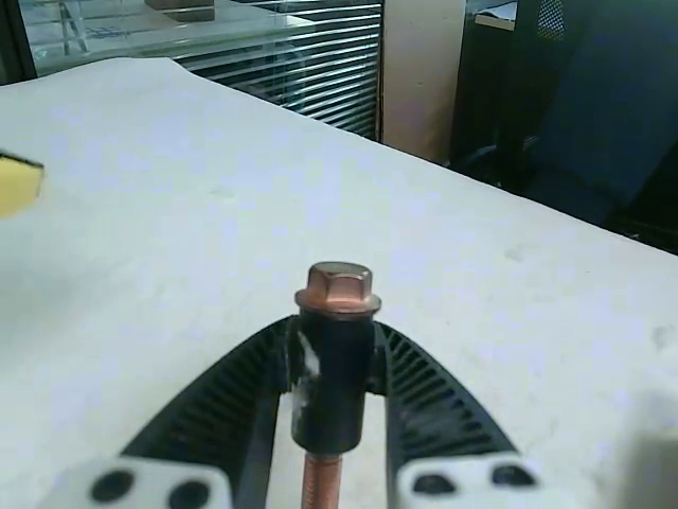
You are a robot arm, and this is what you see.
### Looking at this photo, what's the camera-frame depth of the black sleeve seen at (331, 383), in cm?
About 11.8cm

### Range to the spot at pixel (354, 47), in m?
About 1.076m

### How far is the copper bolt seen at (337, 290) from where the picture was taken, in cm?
About 11.7cm

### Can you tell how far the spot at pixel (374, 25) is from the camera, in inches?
About 43.0in

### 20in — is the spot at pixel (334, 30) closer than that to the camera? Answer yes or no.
No

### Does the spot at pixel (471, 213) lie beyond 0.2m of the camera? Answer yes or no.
Yes

